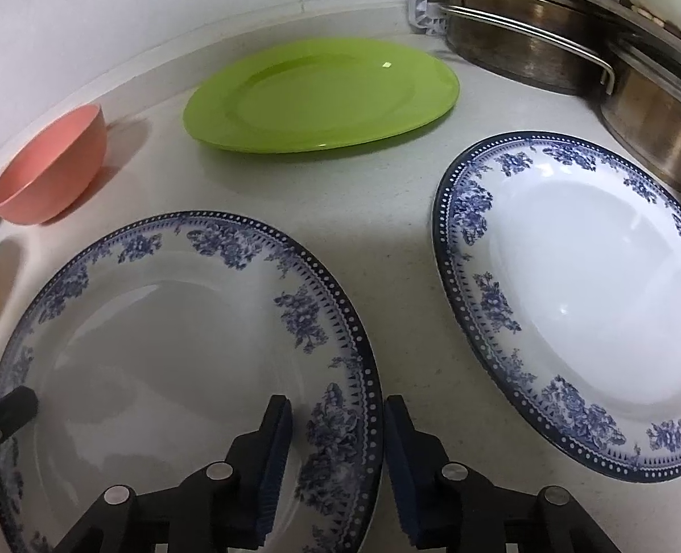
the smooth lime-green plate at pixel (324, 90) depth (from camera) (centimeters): 25.4
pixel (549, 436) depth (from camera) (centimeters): 9.4
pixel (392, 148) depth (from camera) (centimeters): 20.5
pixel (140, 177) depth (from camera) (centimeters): 21.9
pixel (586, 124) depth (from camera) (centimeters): 22.8
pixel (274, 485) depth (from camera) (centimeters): 7.8
